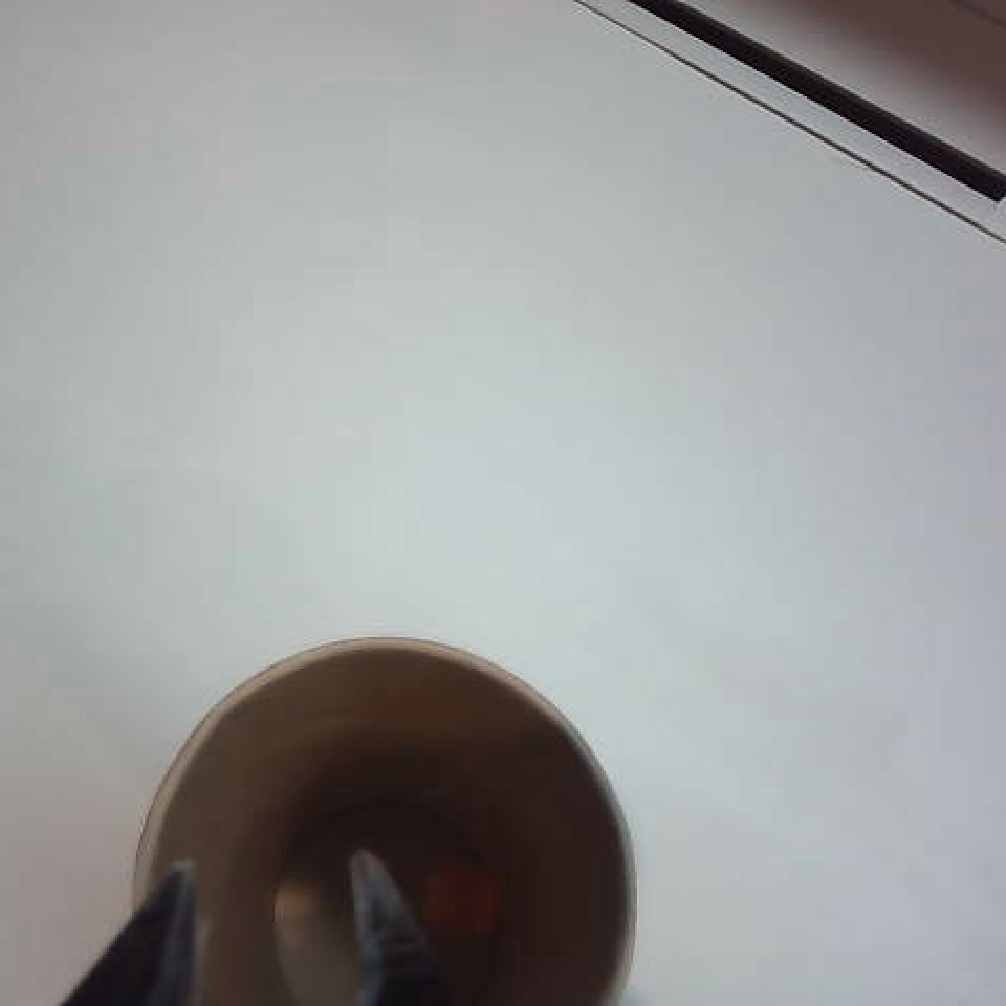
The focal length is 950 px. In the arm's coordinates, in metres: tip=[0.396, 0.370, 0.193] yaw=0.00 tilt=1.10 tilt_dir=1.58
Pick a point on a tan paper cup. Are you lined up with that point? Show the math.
Tan paper cup: pixel (403, 749)
Where the gripper would land if it went straight down: (334, 993)
Gap right in the picture ≈ 0.015 m
Gap up in the picture ≈ 0.043 m
Picture right, in the arm's axes = (cos(yaw), sin(yaw)) = (cos(0.00), sin(0.00)) = (1.000, 0.000)
Picture up, in the arm's axes = (-sin(yaw), cos(yaw)) = (0.000, 1.000)
Move = gap right × picture right + gap up × picture up = 0.015 × (1.000, 0.000) + 0.043 × (0.000, 1.000) = (0.015, 0.043) m
New position = tip + move = (0.396, 0.370) + (0.015, 0.043) = (0.411, 0.413) m
Length of the move = √(0.015² + 0.043²) = 0.046 m
Lined up (within 0.02 m)? 0.046 ≥ 0.02, so no
